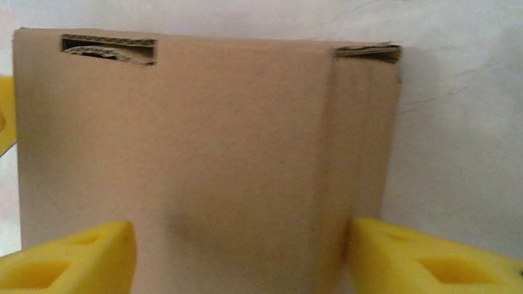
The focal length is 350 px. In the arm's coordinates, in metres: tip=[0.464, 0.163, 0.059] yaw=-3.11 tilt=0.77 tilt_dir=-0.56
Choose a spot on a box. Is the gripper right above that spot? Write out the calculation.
Box: at (186, 158)
Spot straight below the gripper: (240, 237)
Gap right in the image ≈ -0.011 m
Gap up in the image ≈ 0.021 m
Image right, in the arm's axes = (cos(yaw), sin(yaw)) = (cos(-3.11), sin(-3.11)) = (-1.000, -0.032)
Image up, in the arm's axes = (-sin(yaw), cos(yaw)) = (0.032, -1.000)
Move = gap right × image right + gap up × image up = -0.011 × (-1.000, -0.032) + 0.021 × (0.032, -1.000) = (0.012, -0.021) m
Goal = tip + move = (0.464, 0.163) + (0.012, -0.021) = (0.476, 0.142) m
Distance to move = √(0.012² + (-0.021)²) = 0.024 m
Lined up (within 0.02 m)? 0.024 ≥ 0.02, so no
